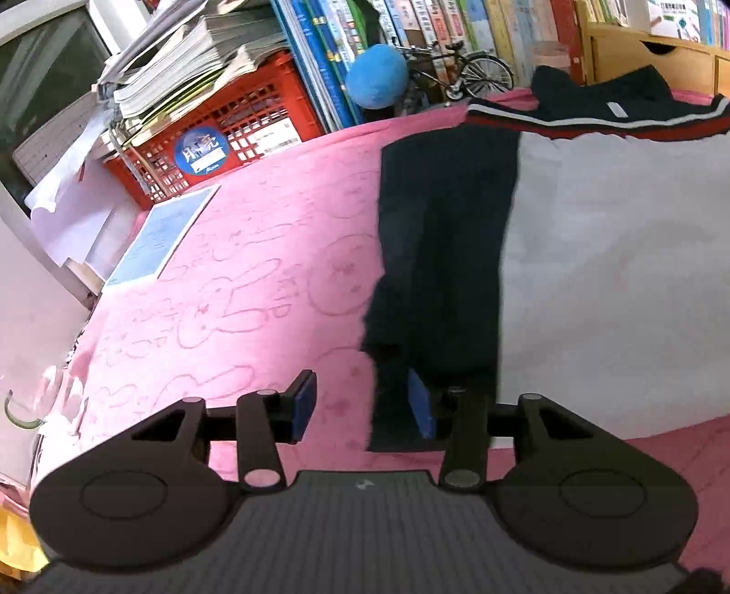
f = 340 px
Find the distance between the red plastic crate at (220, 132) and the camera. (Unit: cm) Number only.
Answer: 37.0
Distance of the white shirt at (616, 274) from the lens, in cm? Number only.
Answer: 14.1
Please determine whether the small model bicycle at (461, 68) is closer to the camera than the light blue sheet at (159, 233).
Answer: Yes.
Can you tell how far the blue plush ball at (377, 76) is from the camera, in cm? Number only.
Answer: 28.9
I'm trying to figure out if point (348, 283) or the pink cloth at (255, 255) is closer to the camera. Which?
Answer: point (348, 283)
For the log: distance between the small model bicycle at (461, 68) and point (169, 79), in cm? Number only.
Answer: 32.9
